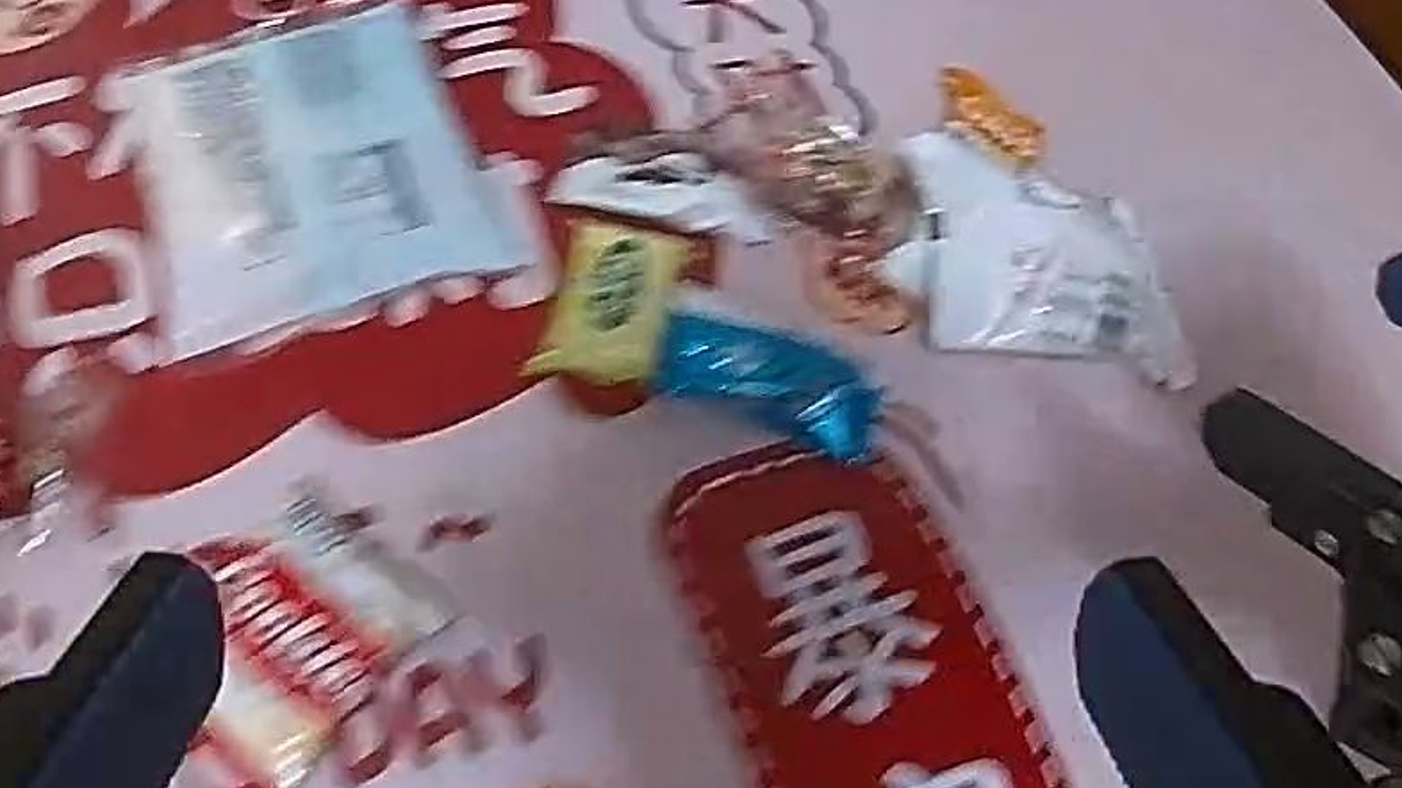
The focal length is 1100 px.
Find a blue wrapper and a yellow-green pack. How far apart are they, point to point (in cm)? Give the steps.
Blue wrapper: pixel (758, 380), depth ≈ 36.7 cm
Yellow-green pack: pixel (619, 300), depth ≈ 38.4 cm
Difference across the image ≈ 5.4 cm
Depth difference = 38.4 - 36.7 = 1.7 cm
Straight-line distance = √(difference across the image² + depth difference²) = √(5.4² + 1.7²) = 5.7 cm
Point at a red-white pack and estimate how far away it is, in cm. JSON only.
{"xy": [307, 648], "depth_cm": 29.8}
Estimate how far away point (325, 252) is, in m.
0.37
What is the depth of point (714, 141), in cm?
44.0
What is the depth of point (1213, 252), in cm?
44.9
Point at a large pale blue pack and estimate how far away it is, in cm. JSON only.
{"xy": [325, 166], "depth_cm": 39.4}
